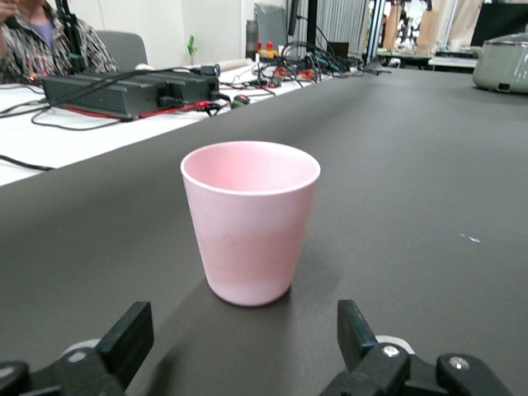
Tell me how to nudge the arm so it's aiming right at the pink cup located at (250,219). Answer in a sentence. Answer: Move 0 centimetres right and 5 centimetres up.
